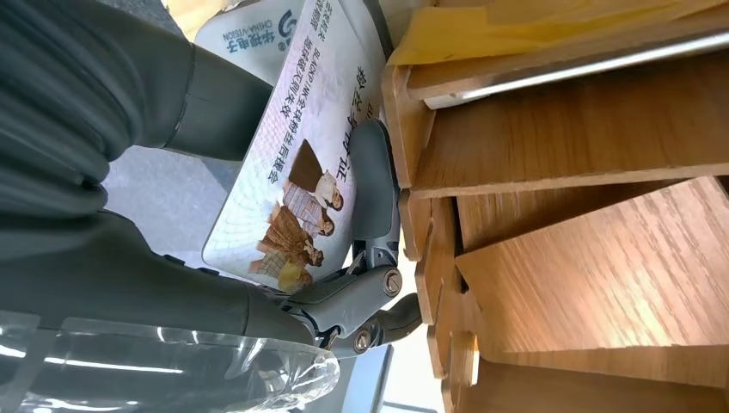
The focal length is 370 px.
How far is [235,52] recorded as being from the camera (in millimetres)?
209
